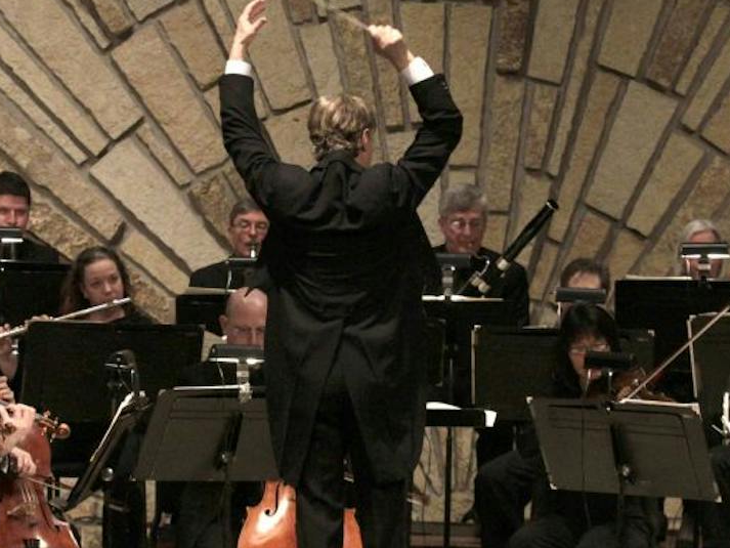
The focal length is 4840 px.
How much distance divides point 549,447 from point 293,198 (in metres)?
1.42

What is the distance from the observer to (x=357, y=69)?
17.6 meters

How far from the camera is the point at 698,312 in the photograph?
1352cm

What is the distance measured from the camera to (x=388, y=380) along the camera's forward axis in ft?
35.4

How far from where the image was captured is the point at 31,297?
13.9 meters

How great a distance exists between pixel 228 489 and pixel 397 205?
3.66 ft

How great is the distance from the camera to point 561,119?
57.6 ft

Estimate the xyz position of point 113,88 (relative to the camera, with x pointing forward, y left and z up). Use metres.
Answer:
(17.22, 0.90, 0.66)

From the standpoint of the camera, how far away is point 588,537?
12.7m

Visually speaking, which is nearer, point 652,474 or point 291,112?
point 652,474

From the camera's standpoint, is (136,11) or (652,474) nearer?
(652,474)

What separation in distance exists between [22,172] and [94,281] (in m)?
3.19

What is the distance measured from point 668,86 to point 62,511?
562cm

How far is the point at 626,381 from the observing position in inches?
509

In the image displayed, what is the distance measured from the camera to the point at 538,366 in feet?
43.2

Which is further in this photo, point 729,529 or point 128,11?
point 128,11

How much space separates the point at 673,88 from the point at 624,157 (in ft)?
1.03

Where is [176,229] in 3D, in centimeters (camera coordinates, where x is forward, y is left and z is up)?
(1731, 67, 16)

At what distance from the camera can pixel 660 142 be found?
17.4 m

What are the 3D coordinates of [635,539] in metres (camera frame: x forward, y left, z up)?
(12.75, -0.71, -0.70)

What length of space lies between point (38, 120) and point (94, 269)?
129 inches

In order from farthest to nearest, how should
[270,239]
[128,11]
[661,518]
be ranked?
[128,11]
[661,518]
[270,239]

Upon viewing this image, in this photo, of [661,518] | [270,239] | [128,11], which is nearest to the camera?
[270,239]
